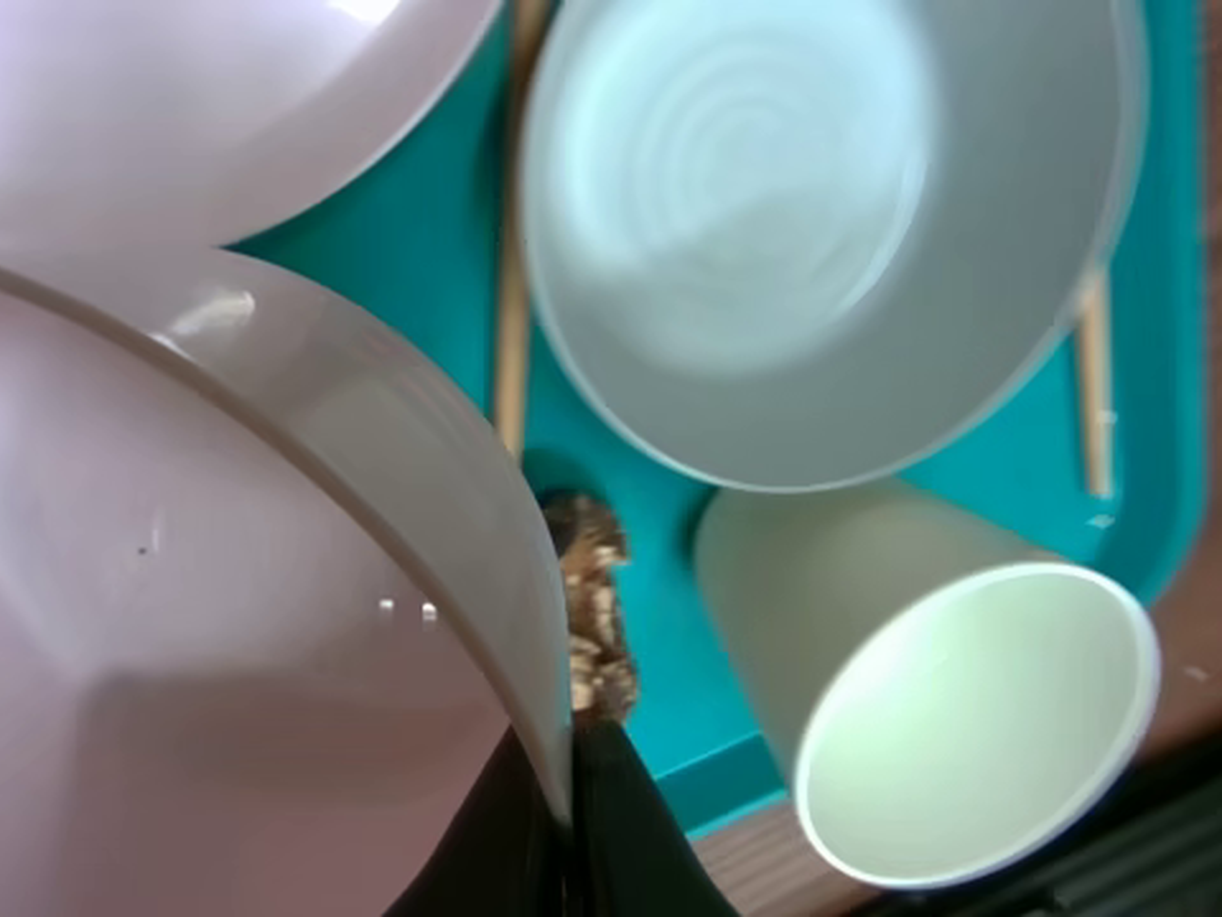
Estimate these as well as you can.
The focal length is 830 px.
the small white cup aperture needed ... 2.7 inches
more distant: the white bowl located at 833,174 or the white plate located at 70,123 ... the white bowl
